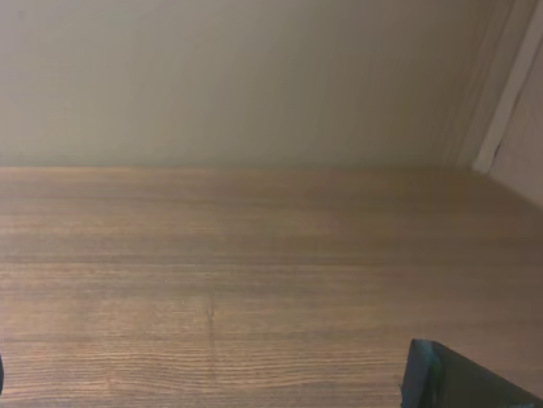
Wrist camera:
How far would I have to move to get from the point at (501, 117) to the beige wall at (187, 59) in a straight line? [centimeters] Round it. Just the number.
49
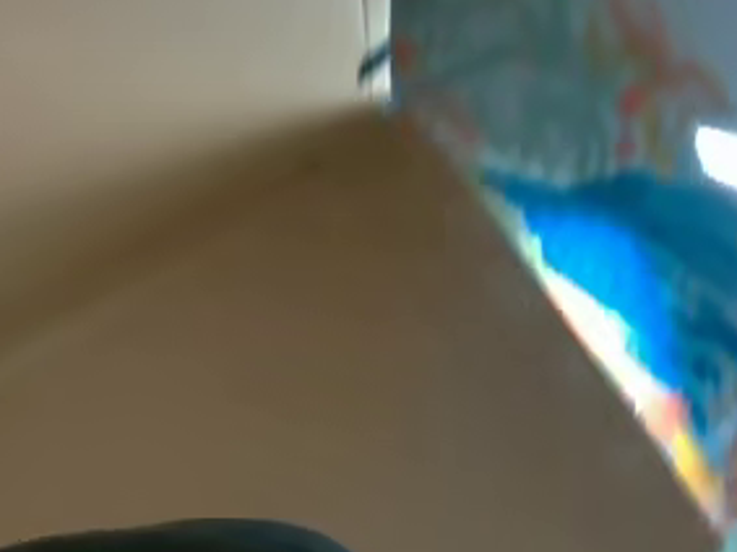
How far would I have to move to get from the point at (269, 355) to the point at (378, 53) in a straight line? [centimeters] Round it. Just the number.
36
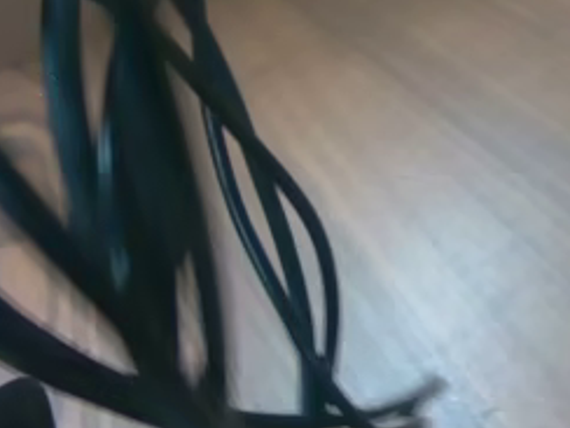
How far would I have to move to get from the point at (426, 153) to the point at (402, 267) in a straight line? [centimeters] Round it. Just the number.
13
